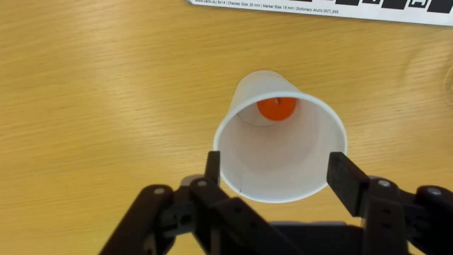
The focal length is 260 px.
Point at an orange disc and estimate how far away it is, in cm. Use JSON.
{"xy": [276, 108], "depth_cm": 26.7}
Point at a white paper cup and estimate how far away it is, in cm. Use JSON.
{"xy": [274, 152], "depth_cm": 24.2}
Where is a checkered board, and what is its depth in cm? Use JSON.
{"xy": [423, 11], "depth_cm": 22.4}
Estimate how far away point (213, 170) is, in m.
0.14
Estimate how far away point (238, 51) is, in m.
0.25
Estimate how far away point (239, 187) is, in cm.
18.9
